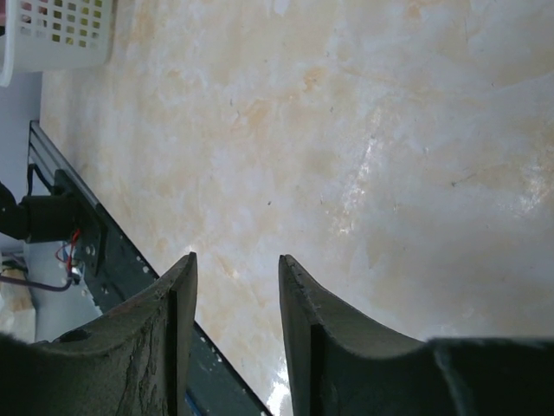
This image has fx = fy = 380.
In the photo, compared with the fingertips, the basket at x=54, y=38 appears higher.
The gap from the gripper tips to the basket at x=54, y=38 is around 13 in.
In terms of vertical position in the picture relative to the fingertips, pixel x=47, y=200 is further up.
